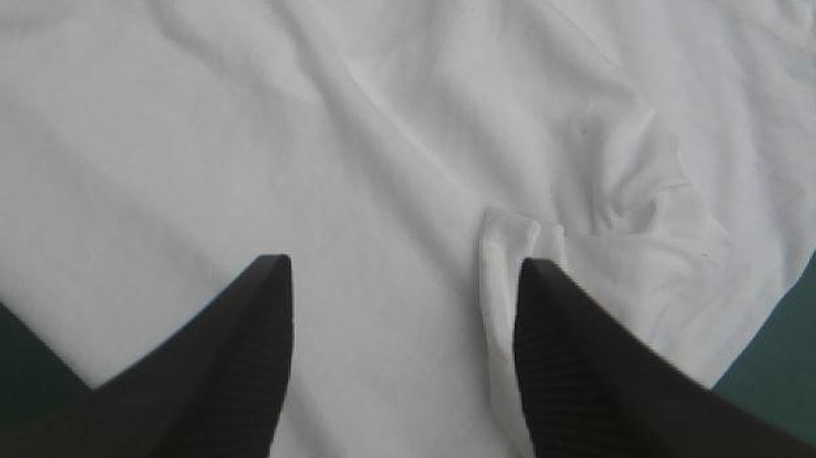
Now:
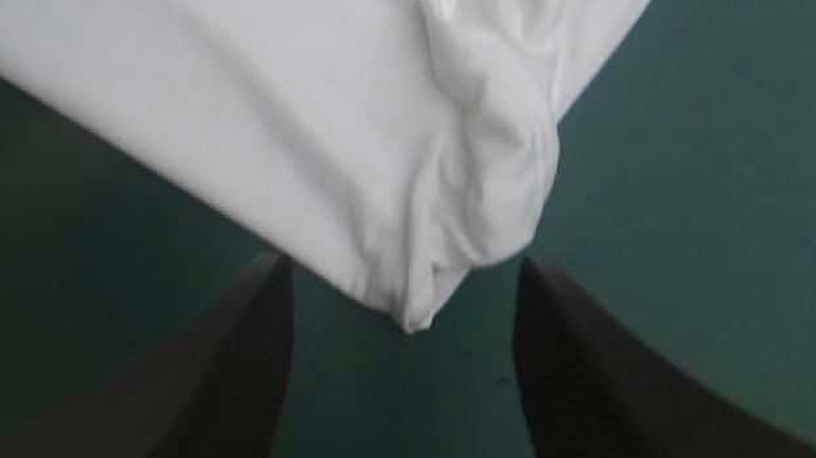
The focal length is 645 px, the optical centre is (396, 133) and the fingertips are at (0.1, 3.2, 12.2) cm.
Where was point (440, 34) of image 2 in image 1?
[502, 367]
